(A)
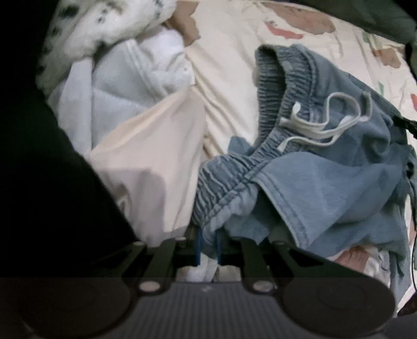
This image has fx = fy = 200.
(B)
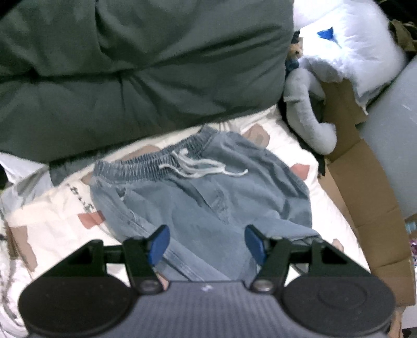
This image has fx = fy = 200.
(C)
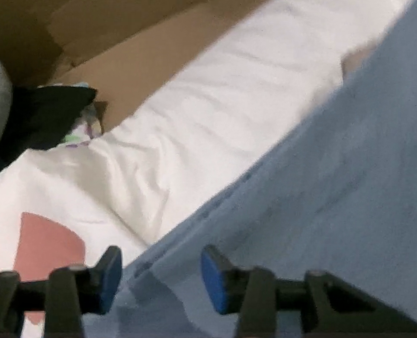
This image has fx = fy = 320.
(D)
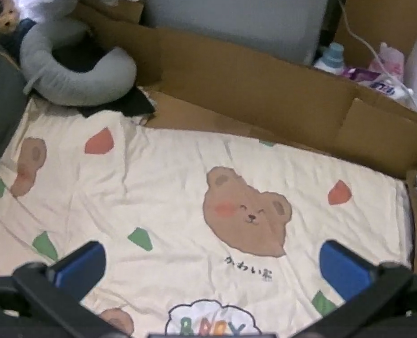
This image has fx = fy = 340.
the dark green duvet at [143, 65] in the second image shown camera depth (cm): 29
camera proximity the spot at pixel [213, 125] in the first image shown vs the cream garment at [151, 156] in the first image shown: cream garment at [151, 156] in the first image shown
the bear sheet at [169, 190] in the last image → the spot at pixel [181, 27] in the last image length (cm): 42
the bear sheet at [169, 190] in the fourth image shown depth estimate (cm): 72
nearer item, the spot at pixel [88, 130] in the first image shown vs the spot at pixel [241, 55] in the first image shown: spot at pixel [88, 130] in the first image shown
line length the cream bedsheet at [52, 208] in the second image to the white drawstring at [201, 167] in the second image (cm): 35
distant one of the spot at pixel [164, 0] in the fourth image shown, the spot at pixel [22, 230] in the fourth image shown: spot at pixel [164, 0] in the fourth image shown
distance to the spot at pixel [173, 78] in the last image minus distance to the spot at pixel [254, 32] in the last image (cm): 15
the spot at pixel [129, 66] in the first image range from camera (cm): 12
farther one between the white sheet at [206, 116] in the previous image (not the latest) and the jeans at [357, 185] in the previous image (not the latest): white sheet
